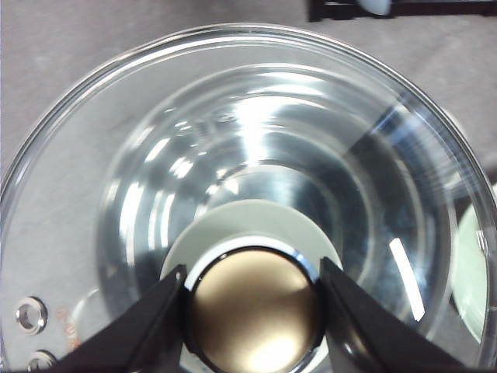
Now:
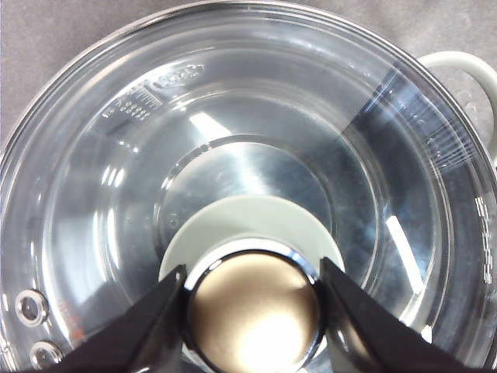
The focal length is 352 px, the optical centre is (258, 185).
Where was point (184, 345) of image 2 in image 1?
on the gripper
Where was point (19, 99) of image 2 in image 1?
[97, 126]
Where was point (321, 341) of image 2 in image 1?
on the gripper
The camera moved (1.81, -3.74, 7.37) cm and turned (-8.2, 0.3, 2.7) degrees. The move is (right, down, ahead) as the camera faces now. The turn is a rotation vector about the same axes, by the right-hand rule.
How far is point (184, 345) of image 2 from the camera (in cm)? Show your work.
Same point in image 1: it moves with the camera, so can't triangulate
Estimated depth ≈ 7.7 cm
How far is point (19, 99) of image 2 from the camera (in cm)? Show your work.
Same point in image 1: (97, 126)
Lens distortion: small
Without the rotation = (97, 126) rotated by (8.2, -0.3, -2.7) degrees = (85, 80)
Disparity in x = 85 - 19 = 66 px
Pixels from centre = 85 - 258 = -173 px
Depth = (focal length · move right - pixels from centre · move ahead) / disparity = (352 · 1.81 - (-173) · 7.37) / 66 = (637.12 - (-1275.01)) / 66 = 1912.13 / 66 = 29.0 cm
